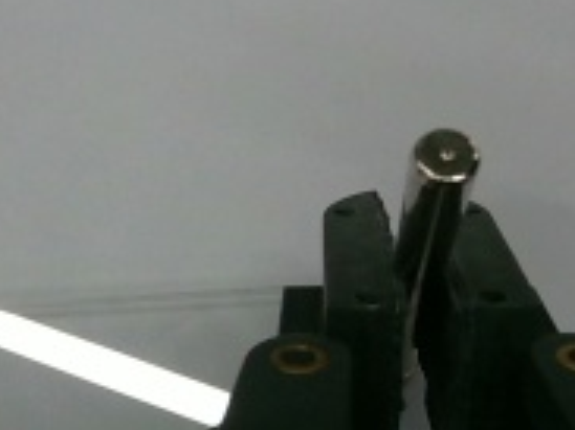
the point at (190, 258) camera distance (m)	0.129
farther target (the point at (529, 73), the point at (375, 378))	point at (529, 73)
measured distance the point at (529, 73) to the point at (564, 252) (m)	0.043
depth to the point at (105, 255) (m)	0.131
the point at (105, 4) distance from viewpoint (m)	0.159
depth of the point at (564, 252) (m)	0.126
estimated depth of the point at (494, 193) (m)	0.133
